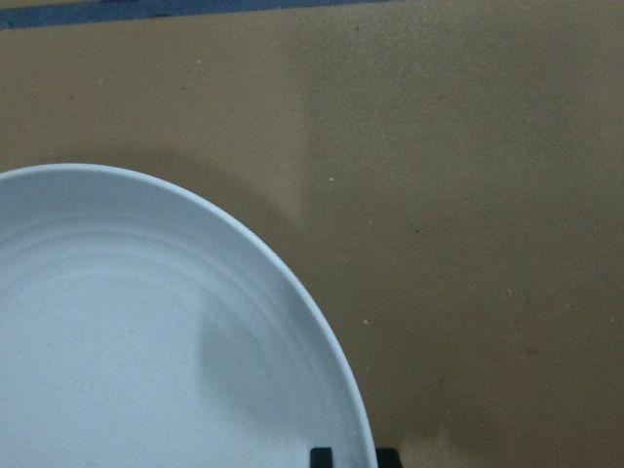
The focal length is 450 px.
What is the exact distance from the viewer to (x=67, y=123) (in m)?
0.196

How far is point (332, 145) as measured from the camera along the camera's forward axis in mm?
176

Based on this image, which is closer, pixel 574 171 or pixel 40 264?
pixel 574 171

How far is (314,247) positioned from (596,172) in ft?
0.344

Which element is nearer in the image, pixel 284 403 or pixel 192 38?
pixel 284 403

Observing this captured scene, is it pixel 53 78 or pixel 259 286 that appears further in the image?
pixel 53 78

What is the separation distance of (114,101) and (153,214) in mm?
61

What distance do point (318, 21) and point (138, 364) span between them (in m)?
0.154

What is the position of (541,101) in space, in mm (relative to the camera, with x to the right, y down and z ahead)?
(84, -48, 165)

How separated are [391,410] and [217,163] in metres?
0.117

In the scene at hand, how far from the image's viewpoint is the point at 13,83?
201mm

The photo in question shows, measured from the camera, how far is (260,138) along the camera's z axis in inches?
7.13

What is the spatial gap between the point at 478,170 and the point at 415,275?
0.045 m

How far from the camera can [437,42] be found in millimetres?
173

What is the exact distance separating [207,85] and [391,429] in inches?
6.02

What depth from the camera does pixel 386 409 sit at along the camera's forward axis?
166mm

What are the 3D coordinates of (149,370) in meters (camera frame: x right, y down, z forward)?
(-0.064, 0.054, 0.177)

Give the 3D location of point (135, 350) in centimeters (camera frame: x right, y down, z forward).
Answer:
(-7.0, 4.7, 17.8)

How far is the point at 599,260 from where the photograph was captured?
15.8cm

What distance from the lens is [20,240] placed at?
17.8cm

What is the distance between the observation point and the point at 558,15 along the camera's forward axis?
167mm
